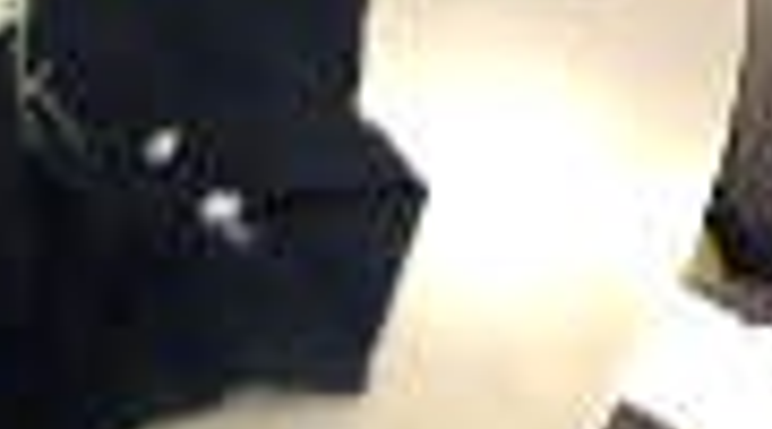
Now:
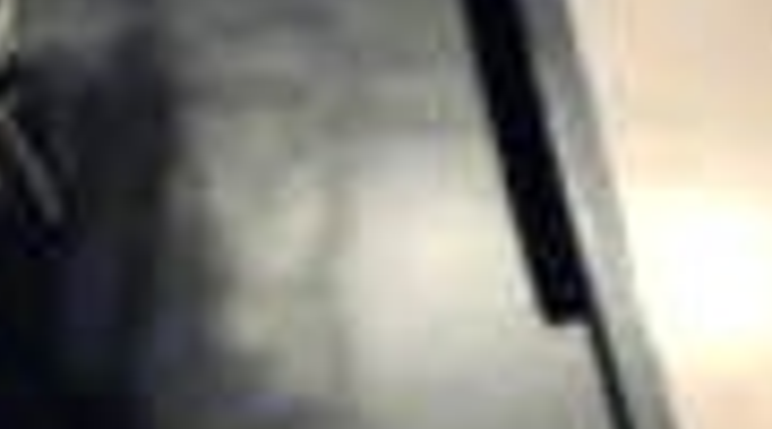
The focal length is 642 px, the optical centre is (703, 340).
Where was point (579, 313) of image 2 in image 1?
out of view
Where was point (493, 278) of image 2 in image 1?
out of view
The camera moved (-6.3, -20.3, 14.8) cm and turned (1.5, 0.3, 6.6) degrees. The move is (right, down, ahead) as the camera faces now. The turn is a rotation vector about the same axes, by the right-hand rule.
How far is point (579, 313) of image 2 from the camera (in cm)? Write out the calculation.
Match in image 1: out of view, so can't triangulate
Estimated depth ≈ 14.1 cm
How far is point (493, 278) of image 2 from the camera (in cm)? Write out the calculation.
Match in image 1: out of view, so can't triangulate
Estimated depth ≈ 12.8 cm
